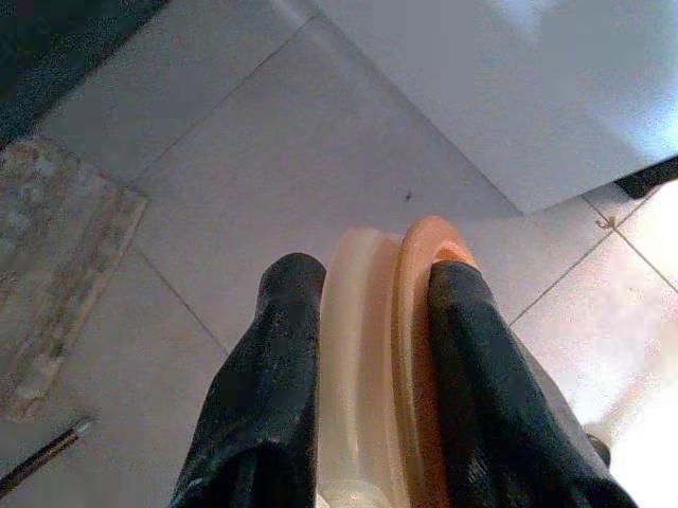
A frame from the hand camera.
Please determine whether the spot at (x=638, y=29) is closer to the camera than the spot at (x=391, y=86).
1. No
2. Yes
2

what is distance of the spot at (x=182, y=297) to the camera
1. 71.7 cm
2. 35.0 cm
3. 102.6 cm
4. 50.1 cm
1

Q: distance between the spot at (x=182, y=297) and the spot at (x=638, y=29)?
1. 142.1 cm
2. 67.0 cm
2

Can you estimate how far the spot at (x=391, y=86) is from the spot at (x=632, y=388)?
1. 29.3 cm
2. 60.1 cm
2

Estimate depth: the spot at (x=632, y=388).
1. 12.0 cm
2. 36.8 cm
3. 21.0 cm
4. 64.5 cm
4

what depth is the spot at (x=27, y=266) at
1. 26.9 cm
2. 16.3 cm
3. 73.3 cm
4. 44.4 cm
3

